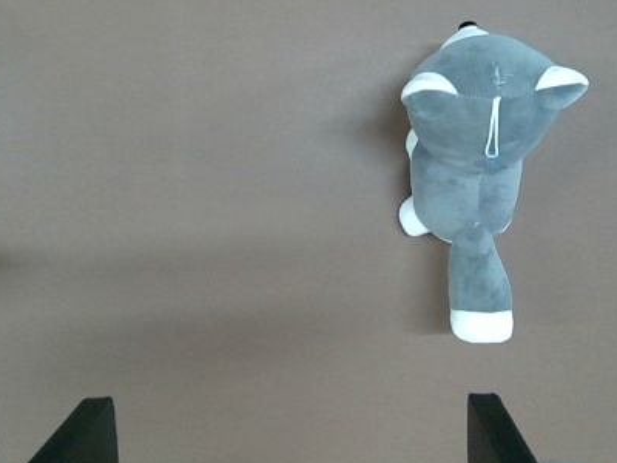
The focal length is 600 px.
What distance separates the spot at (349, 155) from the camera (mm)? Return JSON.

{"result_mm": 597}

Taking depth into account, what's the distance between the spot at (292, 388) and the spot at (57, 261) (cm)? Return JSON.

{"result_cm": 27.2}

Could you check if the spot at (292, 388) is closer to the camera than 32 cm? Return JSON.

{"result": false}

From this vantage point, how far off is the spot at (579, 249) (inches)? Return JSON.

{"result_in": 23.8}

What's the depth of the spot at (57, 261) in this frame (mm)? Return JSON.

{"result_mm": 619}

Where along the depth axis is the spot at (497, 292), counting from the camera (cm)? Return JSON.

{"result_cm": 50.2}

